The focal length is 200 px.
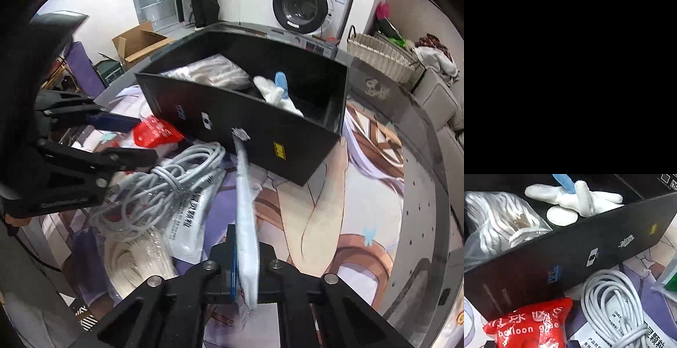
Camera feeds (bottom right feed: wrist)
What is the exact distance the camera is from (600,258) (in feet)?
0.460

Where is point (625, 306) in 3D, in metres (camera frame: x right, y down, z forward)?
(0.042, 0.032, 0.145)

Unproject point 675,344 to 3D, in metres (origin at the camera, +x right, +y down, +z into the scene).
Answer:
(0.087, 0.060, 0.136)

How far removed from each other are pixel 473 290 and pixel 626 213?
0.300ft

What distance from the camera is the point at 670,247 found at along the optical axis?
0.634ft

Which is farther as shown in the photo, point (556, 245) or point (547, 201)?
point (547, 201)

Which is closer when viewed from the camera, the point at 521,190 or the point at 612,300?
the point at 612,300

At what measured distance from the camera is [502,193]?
16.9 cm

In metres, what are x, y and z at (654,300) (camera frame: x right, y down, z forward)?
(0.071, 0.030, 0.158)

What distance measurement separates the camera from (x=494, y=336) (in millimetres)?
115

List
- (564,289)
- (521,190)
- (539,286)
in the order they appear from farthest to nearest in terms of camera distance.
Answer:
(521,190), (564,289), (539,286)

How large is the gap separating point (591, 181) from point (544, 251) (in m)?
0.164

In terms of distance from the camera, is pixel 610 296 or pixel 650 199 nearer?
pixel 650 199

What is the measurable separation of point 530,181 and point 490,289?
0.438ft

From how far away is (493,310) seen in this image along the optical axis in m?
0.113

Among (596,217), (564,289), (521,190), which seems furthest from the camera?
(521,190)

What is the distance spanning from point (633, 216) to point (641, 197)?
7.7 centimetres

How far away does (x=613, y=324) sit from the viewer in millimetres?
138

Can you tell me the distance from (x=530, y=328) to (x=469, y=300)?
0.042 metres

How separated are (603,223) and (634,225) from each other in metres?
0.034

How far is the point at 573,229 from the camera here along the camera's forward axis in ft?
0.314

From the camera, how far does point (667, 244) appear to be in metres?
0.196

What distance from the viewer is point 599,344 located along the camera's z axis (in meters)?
0.130
